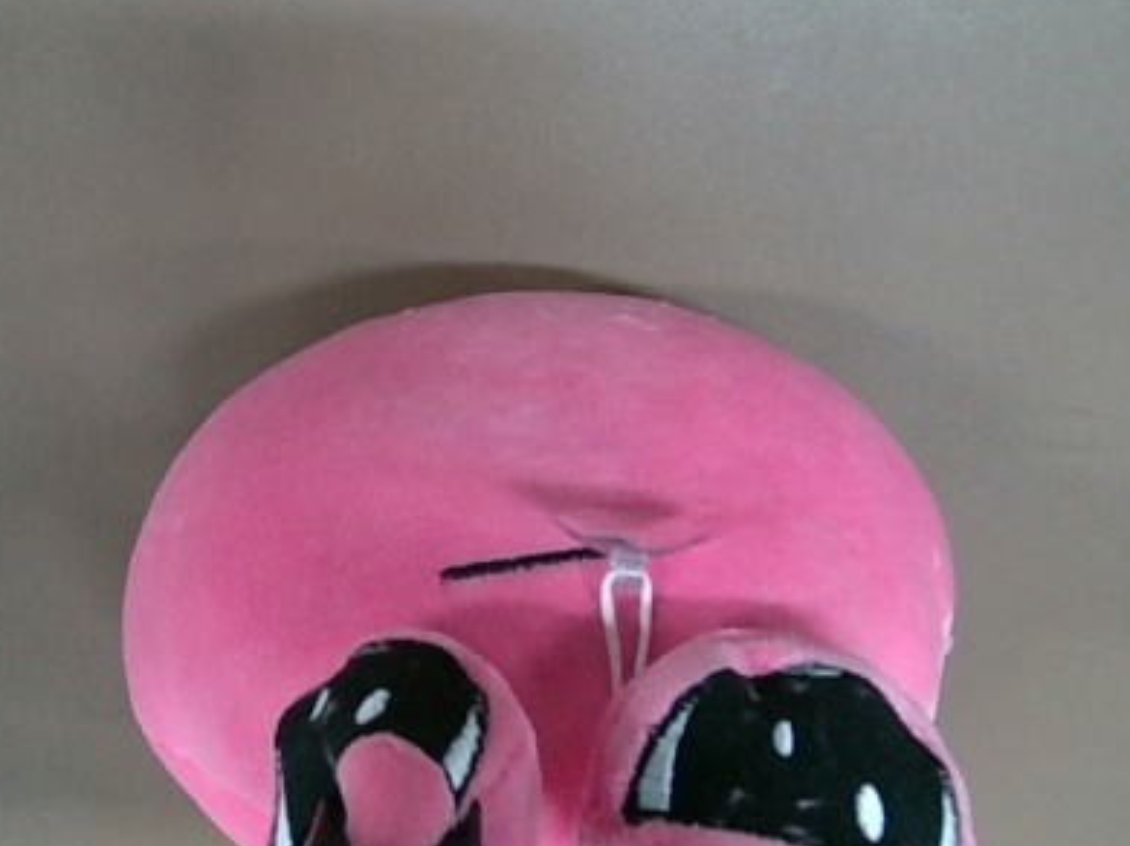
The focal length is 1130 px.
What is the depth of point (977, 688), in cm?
33.7
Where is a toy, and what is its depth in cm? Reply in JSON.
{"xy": [566, 563], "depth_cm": 20.0}
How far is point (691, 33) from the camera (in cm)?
27.0
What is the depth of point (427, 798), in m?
0.148
